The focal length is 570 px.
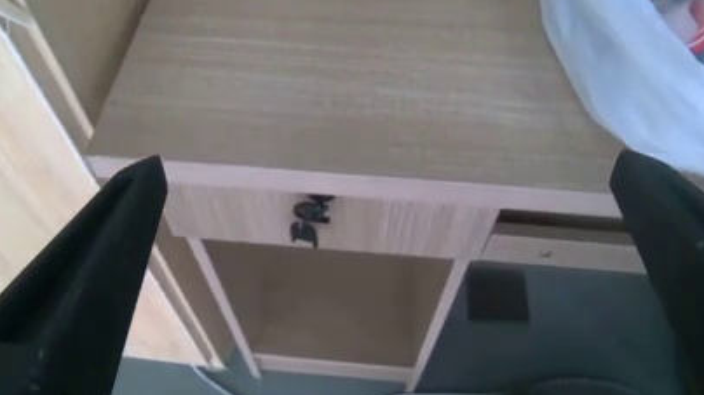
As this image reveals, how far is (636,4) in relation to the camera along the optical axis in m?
0.367

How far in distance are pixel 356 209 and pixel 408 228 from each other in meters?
0.053

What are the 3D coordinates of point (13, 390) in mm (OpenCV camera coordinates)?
(-43, 25, 72)

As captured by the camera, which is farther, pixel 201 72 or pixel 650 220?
pixel 201 72

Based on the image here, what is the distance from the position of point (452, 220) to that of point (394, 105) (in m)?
0.107

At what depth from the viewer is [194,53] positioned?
1.548 feet

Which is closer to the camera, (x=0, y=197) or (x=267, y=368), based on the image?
(x=0, y=197)

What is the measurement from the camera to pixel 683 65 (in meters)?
0.347

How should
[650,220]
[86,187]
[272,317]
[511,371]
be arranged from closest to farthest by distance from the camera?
[650,220]
[86,187]
[272,317]
[511,371]

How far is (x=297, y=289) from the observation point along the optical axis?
97.8 centimetres

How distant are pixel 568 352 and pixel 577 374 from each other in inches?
1.64

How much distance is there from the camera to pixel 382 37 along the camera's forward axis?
0.489m

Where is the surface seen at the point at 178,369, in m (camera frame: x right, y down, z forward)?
(-0.314, 0.311, 1.031)

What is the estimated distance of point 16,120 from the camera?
0.432m

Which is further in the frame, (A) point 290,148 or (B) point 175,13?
(B) point 175,13

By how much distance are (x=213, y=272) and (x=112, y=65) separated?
0.258 m

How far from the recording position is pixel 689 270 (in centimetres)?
10.4

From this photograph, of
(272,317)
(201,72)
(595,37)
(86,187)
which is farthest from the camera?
(272,317)

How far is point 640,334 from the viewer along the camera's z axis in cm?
109.5

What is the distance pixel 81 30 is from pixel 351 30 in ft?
0.696

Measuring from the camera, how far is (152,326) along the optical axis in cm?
79.7

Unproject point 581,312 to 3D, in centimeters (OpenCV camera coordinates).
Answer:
(42.9, 21.8, 111.6)

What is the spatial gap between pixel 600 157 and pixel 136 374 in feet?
2.922
